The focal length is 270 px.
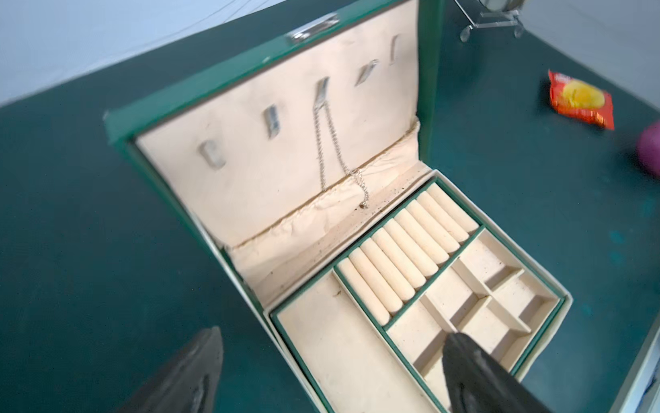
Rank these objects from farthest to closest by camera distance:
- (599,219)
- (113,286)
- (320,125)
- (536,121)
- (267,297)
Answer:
1. (536,121)
2. (599,219)
3. (113,286)
4. (267,297)
5. (320,125)

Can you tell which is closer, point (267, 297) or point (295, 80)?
point (295, 80)

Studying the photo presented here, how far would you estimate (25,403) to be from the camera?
9.34 inches

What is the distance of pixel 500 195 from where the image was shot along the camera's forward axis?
0.355 meters

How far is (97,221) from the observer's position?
0.309 meters

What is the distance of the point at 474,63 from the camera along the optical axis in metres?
0.472

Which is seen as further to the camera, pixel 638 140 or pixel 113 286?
pixel 638 140

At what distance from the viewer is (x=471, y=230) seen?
10.64 inches

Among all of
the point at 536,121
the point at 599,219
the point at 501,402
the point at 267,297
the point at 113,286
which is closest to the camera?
the point at 501,402

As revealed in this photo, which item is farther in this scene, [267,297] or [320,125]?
[267,297]

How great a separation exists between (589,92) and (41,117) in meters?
0.818

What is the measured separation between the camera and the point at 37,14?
1.130 ft

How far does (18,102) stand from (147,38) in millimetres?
192

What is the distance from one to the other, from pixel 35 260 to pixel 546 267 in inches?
22.04

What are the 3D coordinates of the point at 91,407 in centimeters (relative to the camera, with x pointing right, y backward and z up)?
(-20.3, -23.9, -15.9)

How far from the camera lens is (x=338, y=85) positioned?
200 mm

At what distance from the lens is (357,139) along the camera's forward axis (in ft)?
0.788

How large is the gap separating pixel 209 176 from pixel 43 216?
0.278m

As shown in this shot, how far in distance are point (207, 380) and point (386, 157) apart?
22.4 cm

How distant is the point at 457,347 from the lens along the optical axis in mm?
87

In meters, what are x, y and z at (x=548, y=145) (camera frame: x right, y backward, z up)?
(0.328, -0.397, 0.086)

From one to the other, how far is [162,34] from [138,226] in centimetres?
33.2

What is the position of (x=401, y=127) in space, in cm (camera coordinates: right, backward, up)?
(7.0, -26.1, 7.3)
